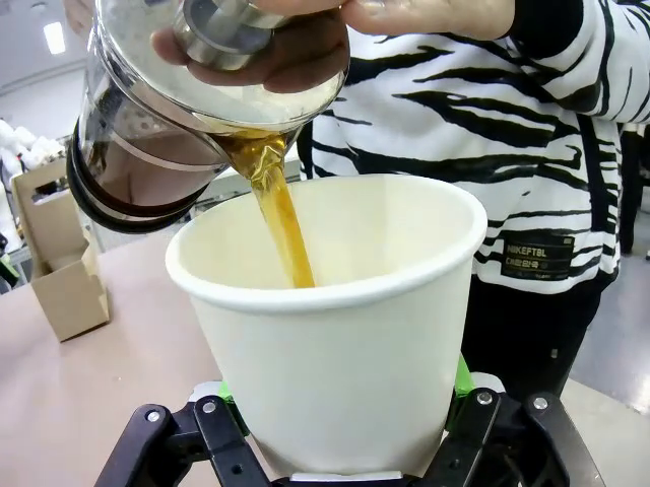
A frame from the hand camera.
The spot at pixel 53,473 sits 205 mm from the camera.
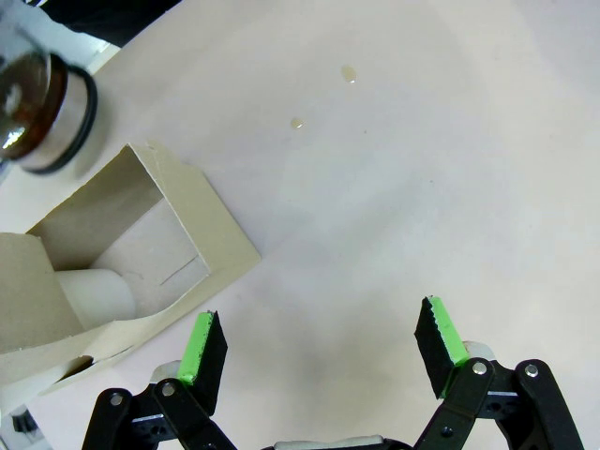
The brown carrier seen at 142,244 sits 261 mm from the camera.
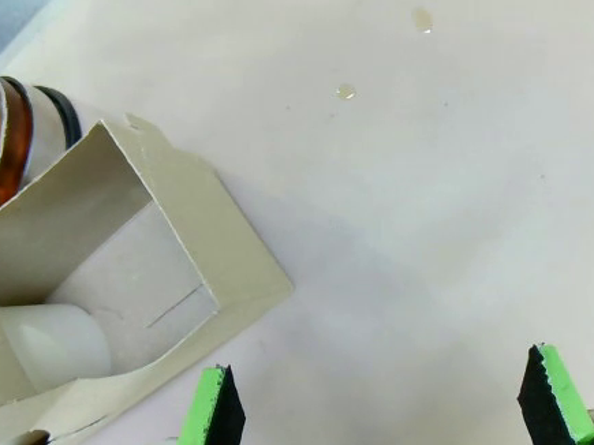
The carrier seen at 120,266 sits 273 mm from the camera.
